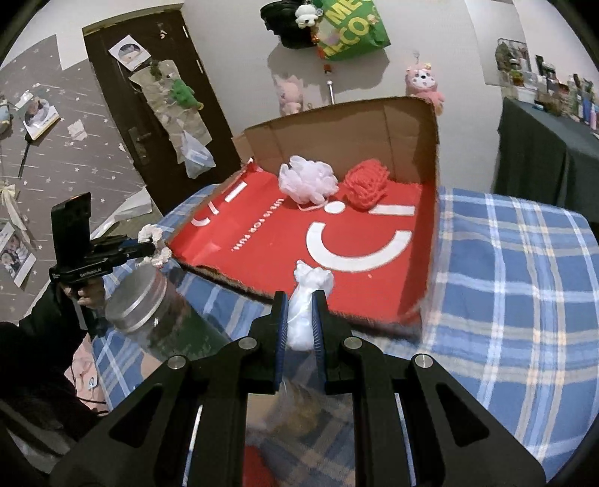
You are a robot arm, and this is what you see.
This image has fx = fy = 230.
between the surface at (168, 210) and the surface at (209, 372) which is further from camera the surface at (168, 210)
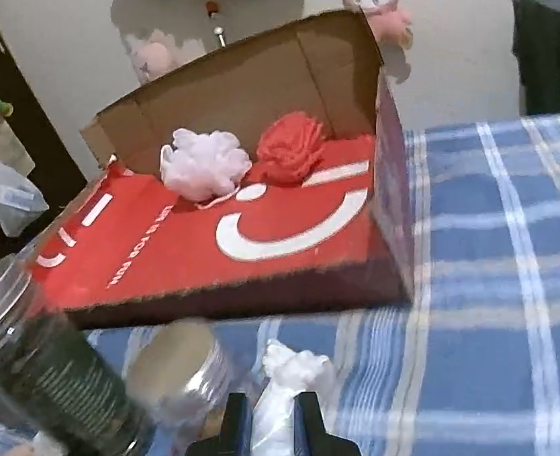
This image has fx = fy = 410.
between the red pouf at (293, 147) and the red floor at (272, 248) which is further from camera the red pouf
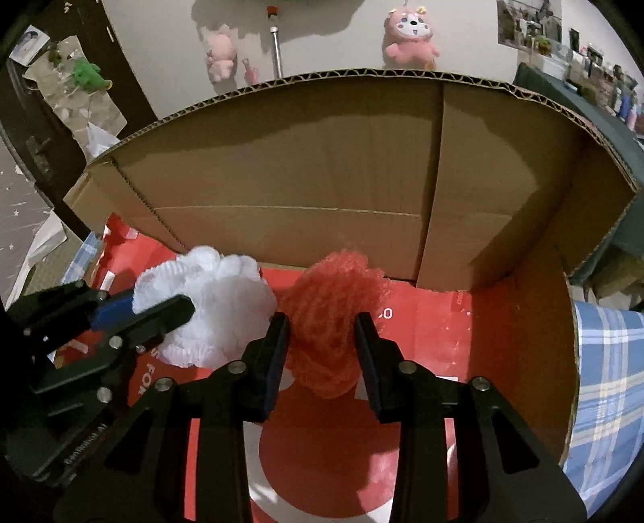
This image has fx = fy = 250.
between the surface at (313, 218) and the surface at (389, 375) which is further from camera the surface at (313, 218)
